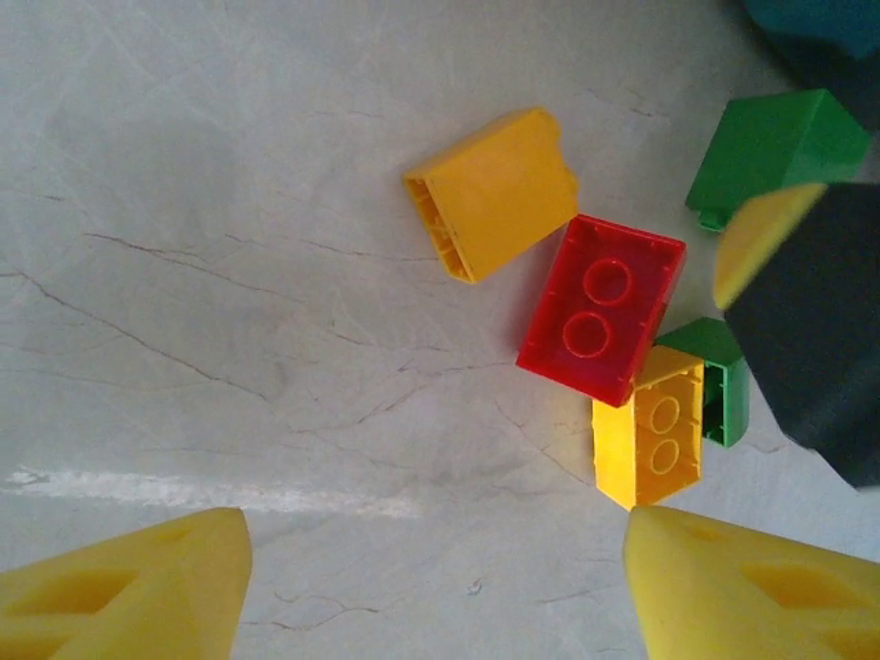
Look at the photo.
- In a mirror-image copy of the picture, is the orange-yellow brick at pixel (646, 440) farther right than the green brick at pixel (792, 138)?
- yes
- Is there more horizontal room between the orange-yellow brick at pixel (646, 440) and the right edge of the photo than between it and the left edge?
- no
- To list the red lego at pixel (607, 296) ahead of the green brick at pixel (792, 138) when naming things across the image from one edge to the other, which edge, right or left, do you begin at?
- left
